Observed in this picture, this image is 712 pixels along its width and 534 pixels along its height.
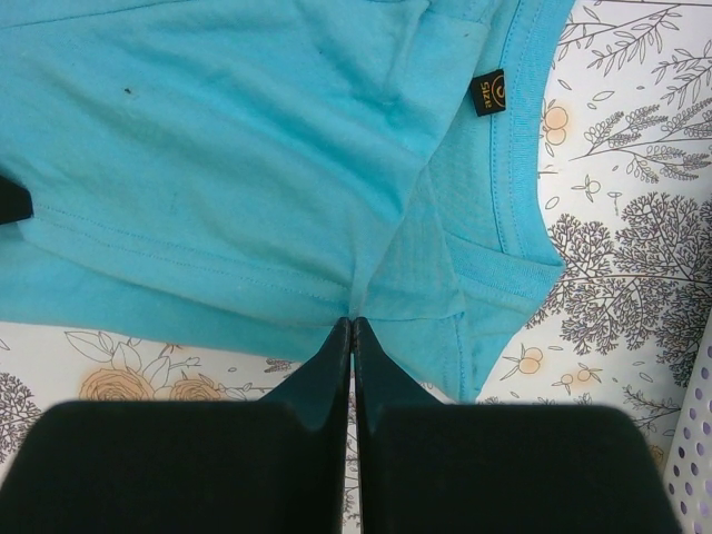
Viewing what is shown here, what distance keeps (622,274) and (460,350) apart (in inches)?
3.54

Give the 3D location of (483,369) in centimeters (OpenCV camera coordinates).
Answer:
(6.3, 4.9, 21.7)

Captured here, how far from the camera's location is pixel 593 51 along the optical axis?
186mm

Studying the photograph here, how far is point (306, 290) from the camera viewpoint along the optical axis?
199 mm

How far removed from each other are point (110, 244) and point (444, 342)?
0.517ft

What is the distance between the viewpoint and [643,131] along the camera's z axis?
0.639 ft

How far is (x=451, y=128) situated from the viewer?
0.623ft

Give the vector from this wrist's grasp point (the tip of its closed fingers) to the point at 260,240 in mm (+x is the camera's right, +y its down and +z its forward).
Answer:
(-40, -32, 38)

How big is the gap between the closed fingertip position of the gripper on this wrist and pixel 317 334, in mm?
71

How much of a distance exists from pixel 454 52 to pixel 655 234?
0.429 feet

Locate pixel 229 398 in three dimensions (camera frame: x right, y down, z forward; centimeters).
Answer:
(-6.7, 6.7, 23.0)

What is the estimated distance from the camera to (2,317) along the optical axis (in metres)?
0.212

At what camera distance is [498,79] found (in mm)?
179

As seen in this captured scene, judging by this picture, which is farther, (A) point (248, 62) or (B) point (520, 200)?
(B) point (520, 200)

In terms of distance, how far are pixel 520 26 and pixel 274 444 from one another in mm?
201

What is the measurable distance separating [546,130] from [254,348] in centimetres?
17.3

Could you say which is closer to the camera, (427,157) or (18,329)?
(427,157)

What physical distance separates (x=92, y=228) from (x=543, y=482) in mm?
210

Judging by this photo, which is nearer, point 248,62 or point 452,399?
point 248,62

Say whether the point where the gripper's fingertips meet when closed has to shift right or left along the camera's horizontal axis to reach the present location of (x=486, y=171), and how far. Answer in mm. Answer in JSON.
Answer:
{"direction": "right", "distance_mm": 60}

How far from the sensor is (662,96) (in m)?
0.191

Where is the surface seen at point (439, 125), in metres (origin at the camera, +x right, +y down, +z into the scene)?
(0.034, -0.060, 0.179)

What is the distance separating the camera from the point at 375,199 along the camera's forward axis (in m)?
0.184

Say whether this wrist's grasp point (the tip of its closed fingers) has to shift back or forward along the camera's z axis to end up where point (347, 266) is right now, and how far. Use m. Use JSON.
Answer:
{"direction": "forward", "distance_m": 0.042}

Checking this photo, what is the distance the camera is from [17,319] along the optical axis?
8.34 inches
